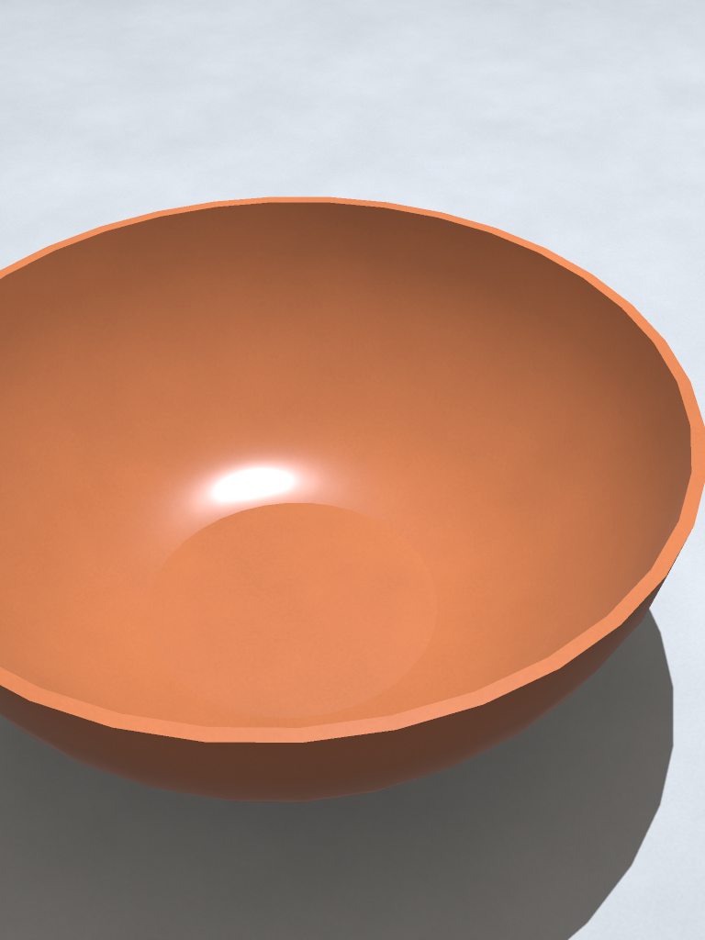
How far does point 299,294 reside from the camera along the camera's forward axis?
34.7cm

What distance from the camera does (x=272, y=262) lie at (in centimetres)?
34.4

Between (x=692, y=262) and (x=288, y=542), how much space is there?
19.9cm

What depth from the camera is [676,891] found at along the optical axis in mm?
256

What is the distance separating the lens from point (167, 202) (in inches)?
18.59

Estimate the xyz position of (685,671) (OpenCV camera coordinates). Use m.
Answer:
(0.080, 0.049, 0.300)

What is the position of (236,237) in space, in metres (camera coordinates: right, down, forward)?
(-0.032, -0.064, 0.339)

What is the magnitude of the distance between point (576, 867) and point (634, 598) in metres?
0.069

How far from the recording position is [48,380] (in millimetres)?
324

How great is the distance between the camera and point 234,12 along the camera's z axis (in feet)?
2.015

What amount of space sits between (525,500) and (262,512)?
2.80 inches

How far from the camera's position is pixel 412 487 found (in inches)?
13.35

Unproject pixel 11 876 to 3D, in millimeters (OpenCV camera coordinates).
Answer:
(-71, 85, 260)

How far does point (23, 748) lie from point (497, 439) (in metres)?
0.142

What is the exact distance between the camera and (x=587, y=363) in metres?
0.310

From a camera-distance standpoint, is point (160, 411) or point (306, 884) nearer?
point (306, 884)

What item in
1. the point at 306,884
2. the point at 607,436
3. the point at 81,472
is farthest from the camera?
the point at 81,472

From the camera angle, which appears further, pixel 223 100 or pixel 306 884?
pixel 223 100

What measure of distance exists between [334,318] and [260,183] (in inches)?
6.10

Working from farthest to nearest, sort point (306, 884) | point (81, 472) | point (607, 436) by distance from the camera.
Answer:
point (81, 472) > point (607, 436) > point (306, 884)

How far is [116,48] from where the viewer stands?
0.582 meters

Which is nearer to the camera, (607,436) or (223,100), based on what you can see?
(607,436)

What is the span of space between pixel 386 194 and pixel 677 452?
239mm
